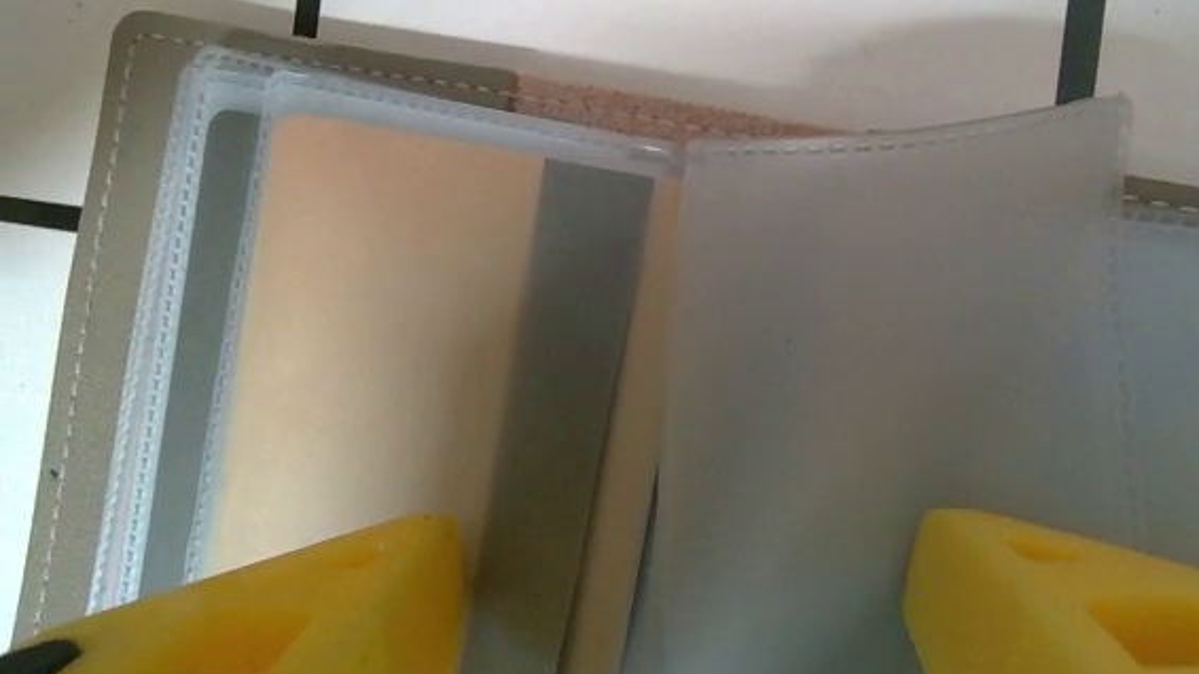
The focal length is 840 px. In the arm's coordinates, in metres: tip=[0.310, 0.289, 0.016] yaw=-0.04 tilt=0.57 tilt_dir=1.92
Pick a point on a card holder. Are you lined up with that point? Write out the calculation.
Card holder: pixel (96, 365)
Going straight down, the gripper lands at: (695, 555)
Error right in the picture ≈ -0.083 m
Error up in the picture ≈ 0.021 m
Picture right, in the arm's axes = (cos(yaw), sin(yaw)) = (cos(-0.04), sin(-0.04)) = (0.999, -0.040)
Picture up, in the arm's axes = (-sin(yaw), cos(yaw)) = (0.040, 0.999)
Move = error right × picture right + error up × picture up = -0.083 × (0.999, -0.040) + 0.021 × (0.040, 0.999) = (-0.082, 0.024) m
Goal = tip + move = (0.310, 0.289) + (-0.082, 0.024) = (0.228, 0.313) m
Distance to move = √((-0.082)² + 0.024²) = 0.085 m
Lined up (within 0.02 m)? 0.085 ≥ 0.02, so no
